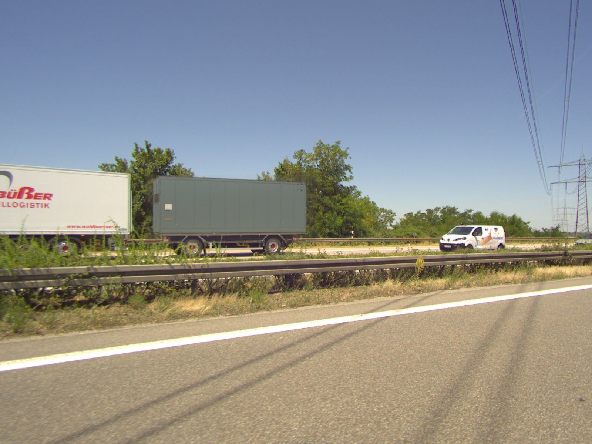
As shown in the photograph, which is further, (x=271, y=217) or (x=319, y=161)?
(x=319, y=161)

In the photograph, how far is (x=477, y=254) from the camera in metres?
11.4

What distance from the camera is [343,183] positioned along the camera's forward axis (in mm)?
39395

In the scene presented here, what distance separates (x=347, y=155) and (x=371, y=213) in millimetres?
7789

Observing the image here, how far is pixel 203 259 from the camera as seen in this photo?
24.6 ft

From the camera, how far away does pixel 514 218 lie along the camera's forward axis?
47.7 m

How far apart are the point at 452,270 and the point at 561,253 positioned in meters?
6.72

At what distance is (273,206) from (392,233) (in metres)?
21.4

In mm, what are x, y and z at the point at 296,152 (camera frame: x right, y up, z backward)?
(124, 6168, -33981)

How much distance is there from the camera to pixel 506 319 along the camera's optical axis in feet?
19.2

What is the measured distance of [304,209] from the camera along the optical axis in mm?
21478

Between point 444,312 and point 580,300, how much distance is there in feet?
12.0

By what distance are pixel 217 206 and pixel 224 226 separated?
1.07m

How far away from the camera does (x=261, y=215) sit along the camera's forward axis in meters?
20.2

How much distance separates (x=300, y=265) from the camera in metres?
8.28

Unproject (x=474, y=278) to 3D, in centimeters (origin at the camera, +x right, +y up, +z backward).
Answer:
(521, -158, -1042)

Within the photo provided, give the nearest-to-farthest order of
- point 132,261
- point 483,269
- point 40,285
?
point 40,285 → point 132,261 → point 483,269

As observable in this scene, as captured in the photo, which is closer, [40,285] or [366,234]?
[40,285]

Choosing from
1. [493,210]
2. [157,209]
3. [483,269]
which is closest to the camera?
[483,269]

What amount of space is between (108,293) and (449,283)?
8029mm

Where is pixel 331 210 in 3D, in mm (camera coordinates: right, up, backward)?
(3441, 1074, -35318)

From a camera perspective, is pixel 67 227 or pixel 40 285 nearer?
pixel 40 285

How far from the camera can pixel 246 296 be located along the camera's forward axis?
292 inches
